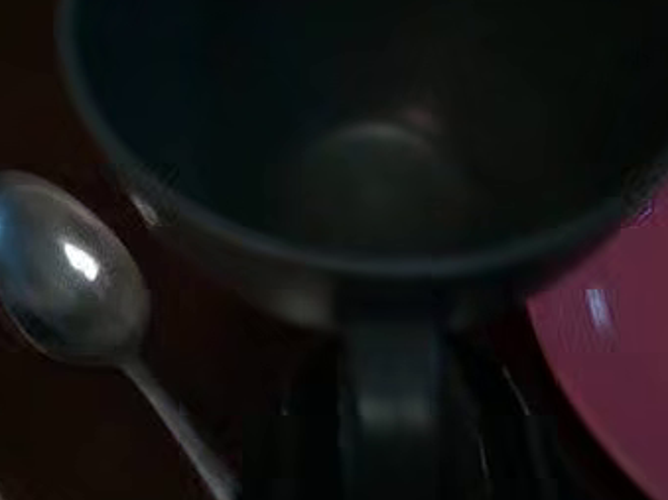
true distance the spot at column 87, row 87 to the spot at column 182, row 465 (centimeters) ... 16.9
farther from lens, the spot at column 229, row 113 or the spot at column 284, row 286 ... spot at column 229, row 113
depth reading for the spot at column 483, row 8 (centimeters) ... 15.3
